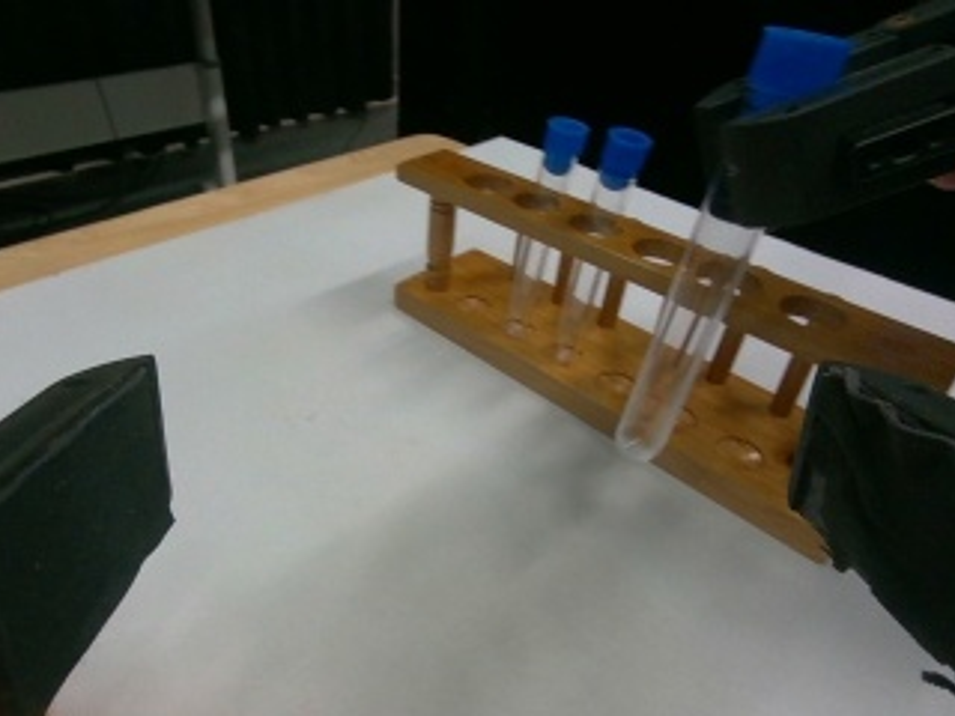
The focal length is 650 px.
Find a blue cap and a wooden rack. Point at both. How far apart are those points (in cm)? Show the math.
Blue cap: at (801, 58), depth ≈ 12.5 cm
Wooden rack: at (726, 454), depth ≈ 26.9 cm
Gap across the image ≈ 11.2 cm
Depth gap = 26.9 − 12.5 = 14.4 cm
Straight-line distance = √(gap across the image² + depth gap²) = √(11.2² + 14.4²) = 18.2 cm
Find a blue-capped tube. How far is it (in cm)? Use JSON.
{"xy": [565, 129], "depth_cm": 26.6}
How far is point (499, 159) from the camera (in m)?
0.56
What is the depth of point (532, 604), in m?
0.23
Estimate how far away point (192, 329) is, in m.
0.35
